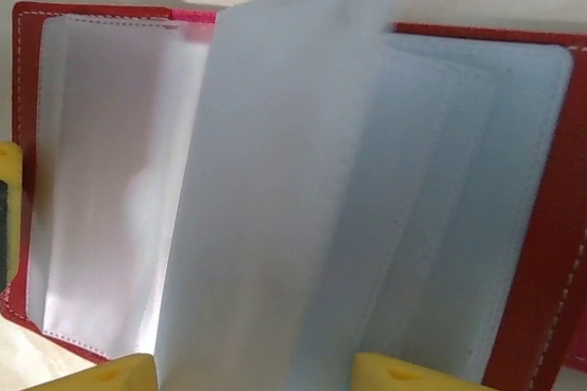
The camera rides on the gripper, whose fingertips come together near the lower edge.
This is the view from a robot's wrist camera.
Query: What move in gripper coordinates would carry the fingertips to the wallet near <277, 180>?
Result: 0.2in to the right; 1.6in up; 0.5in forward
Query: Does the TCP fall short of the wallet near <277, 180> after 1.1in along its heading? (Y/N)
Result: N
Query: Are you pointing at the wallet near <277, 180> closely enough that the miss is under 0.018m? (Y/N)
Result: N
